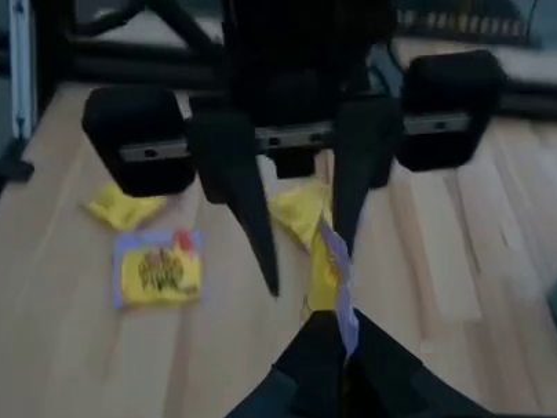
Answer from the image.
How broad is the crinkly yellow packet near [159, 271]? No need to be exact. About 0.08 m
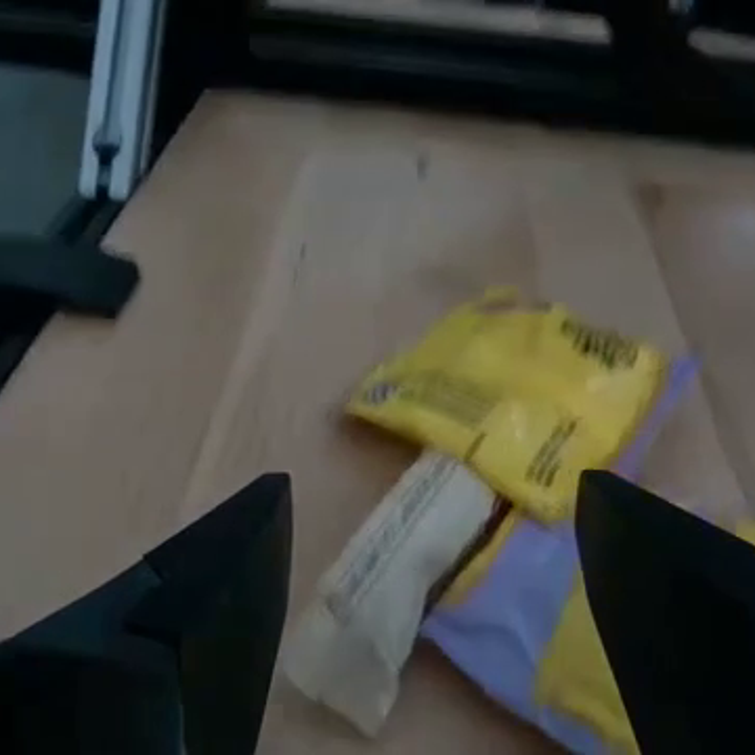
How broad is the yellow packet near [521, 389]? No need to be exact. About 0.06 m
